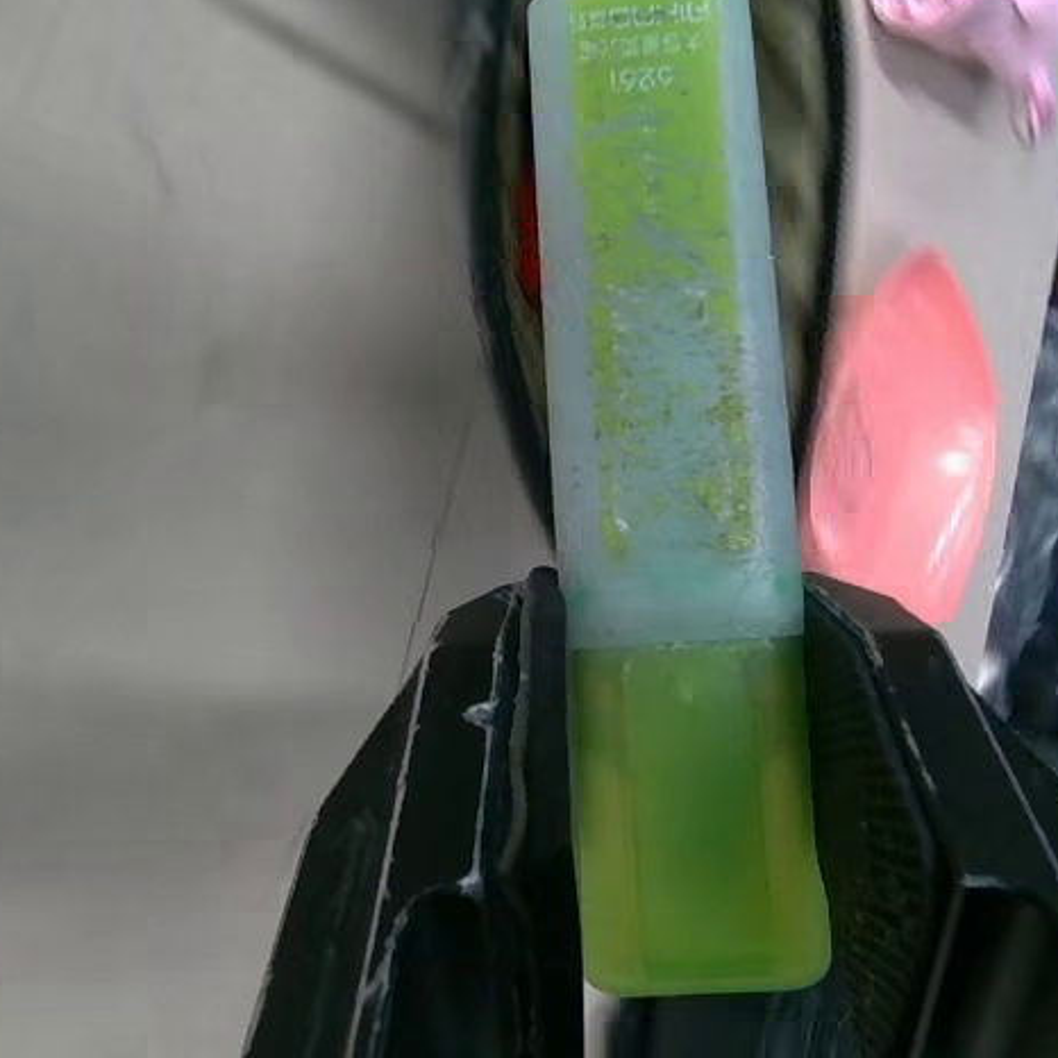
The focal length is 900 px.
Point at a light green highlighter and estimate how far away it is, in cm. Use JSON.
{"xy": [702, 900], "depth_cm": 8.6}
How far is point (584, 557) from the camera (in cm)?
9.1
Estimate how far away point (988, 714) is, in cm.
6.9
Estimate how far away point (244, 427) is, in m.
0.18
